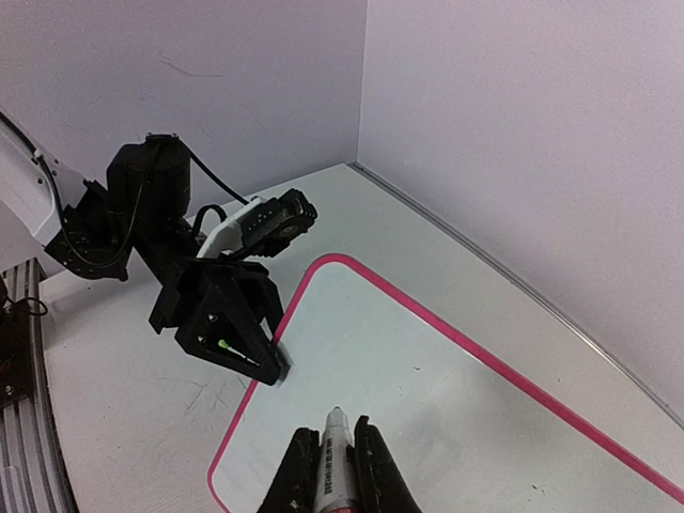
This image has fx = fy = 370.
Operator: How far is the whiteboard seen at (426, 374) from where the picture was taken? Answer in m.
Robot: Around 0.196 meters.
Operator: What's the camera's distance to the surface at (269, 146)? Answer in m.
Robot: Around 0.726 meters.
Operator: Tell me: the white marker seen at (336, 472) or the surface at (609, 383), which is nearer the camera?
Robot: The white marker seen at (336, 472).
